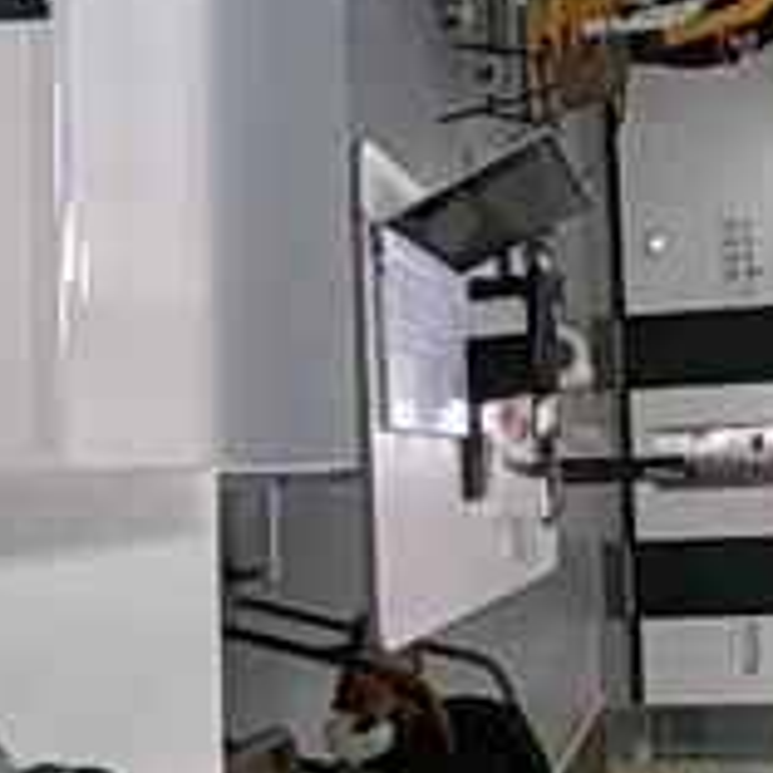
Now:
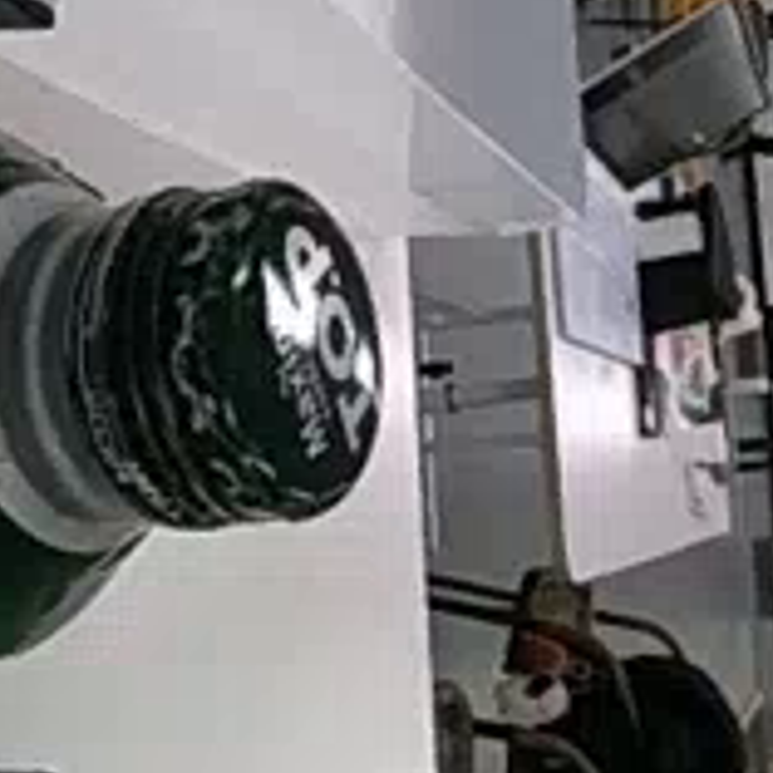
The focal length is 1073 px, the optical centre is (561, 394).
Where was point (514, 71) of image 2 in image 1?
[297, 341]
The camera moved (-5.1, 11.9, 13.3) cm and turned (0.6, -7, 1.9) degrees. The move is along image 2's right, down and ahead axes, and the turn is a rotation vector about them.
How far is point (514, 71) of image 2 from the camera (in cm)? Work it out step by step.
Match in image 1: (297, 341)
Lens distortion: small
Without the rotation = (297, 341) rotated by (-0.6, 7, -1.9) degrees = (431, 360)
Shift in y = 360 − 71 = 289 px
Pixels from centre = 360 − 394 = -34 px
Depth = (focal length × move down − pixels from centre × move ahead) / shift = (1073 × 11.9 − (-34) × 13.3) / 289 = (12768.7 − (-452.2)) / 289 = 13220.9 / 289 = 45.7 cm
